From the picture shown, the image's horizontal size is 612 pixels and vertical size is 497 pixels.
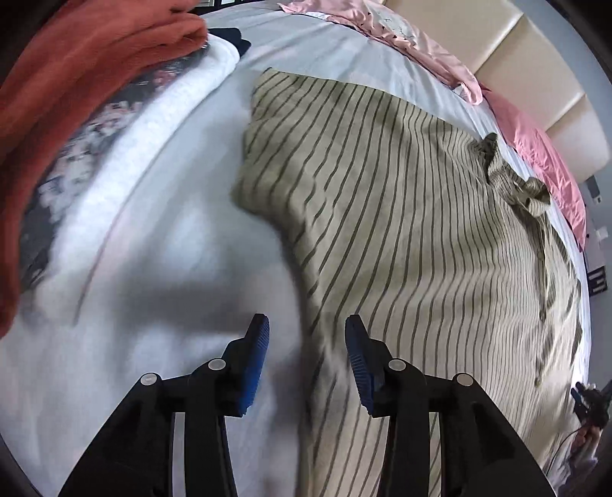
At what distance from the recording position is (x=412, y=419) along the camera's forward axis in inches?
2.07

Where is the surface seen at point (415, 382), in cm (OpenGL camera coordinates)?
(3.9, -4.3, -6.7)

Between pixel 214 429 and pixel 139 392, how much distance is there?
0.032 m

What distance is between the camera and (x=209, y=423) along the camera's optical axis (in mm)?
47

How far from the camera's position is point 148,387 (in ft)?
0.185

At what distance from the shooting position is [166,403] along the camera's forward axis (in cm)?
5.6

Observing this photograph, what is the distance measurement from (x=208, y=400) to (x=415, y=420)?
62mm

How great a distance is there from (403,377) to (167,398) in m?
0.080

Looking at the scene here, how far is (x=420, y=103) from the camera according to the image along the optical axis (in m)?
0.245

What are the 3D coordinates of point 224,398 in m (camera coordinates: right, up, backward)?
(-0.025, -0.044, -0.061)

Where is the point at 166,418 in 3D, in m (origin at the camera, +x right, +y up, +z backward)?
(-0.041, -0.048, -0.050)

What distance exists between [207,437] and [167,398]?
2.4cm

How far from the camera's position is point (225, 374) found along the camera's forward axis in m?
0.068

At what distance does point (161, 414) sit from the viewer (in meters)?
0.049

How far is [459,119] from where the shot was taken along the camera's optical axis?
23.3 cm

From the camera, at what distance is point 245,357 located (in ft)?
0.253
